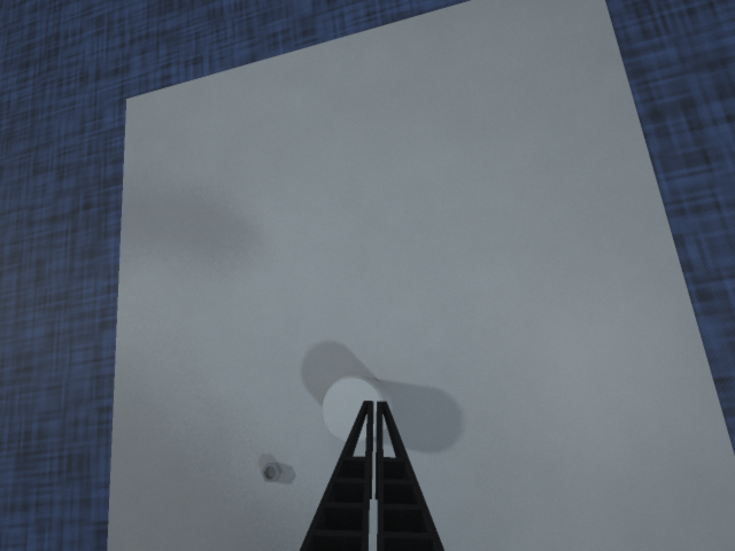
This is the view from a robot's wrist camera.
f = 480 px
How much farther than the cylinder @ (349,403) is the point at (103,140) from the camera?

~0.122 m

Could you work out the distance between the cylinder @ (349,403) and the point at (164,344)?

~0.141 m

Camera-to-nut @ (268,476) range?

~0.274 m

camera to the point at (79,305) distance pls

~0.341 m

